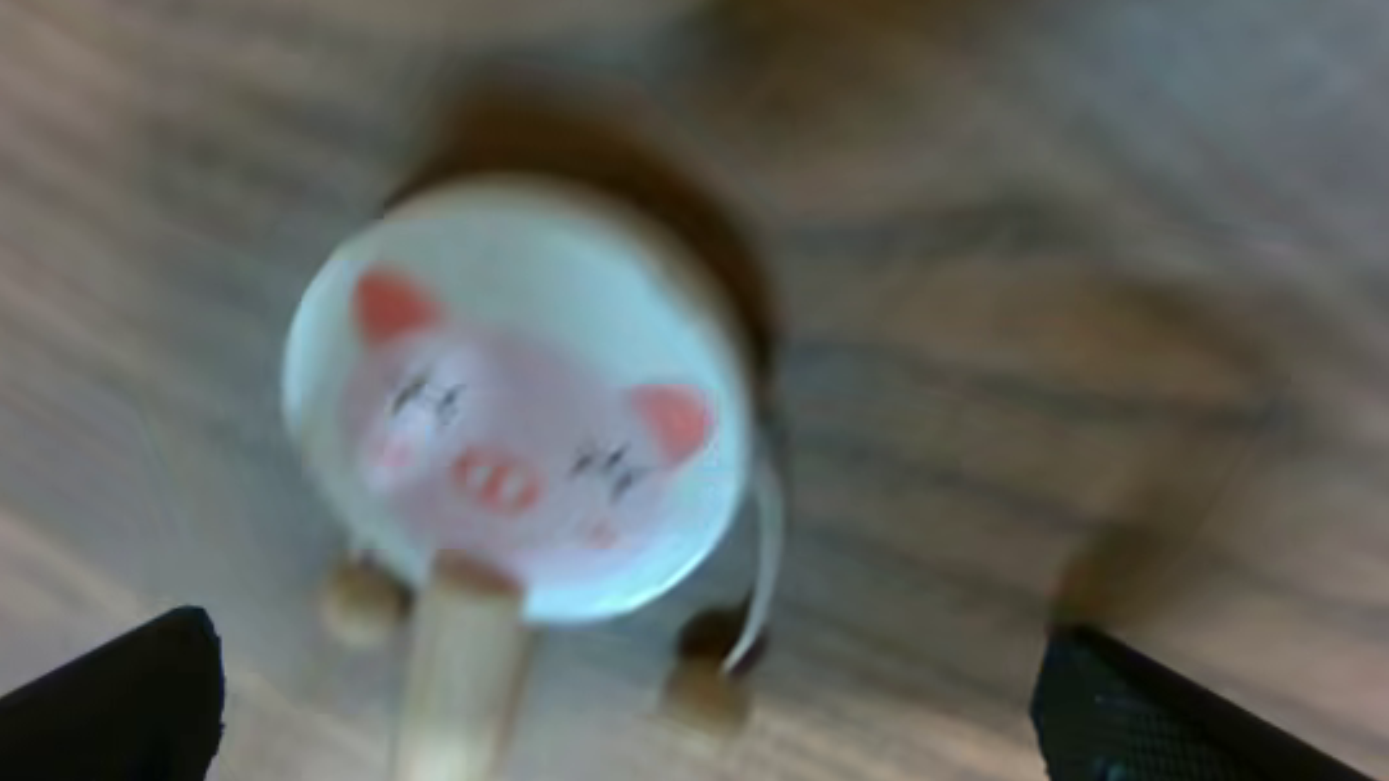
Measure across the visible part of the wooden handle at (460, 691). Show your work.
True span: about 1.5 cm
Edge pixels: (407, 684), (517, 700)
Apparent span = sqrt((517 - 407)^2 + (700 - 684)^2) = 111 px
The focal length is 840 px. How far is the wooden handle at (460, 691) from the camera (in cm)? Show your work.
Distance = focal length * true span / apparent span = 840 * 1.5 / 111 = 11.4 cm
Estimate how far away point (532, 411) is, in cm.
8.7
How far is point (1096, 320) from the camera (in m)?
0.083
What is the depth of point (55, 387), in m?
0.114
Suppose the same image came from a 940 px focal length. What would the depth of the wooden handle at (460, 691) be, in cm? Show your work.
Distance = focal length * true span / apparent span = 940 * 1.5 / 111 = 12.7 cm
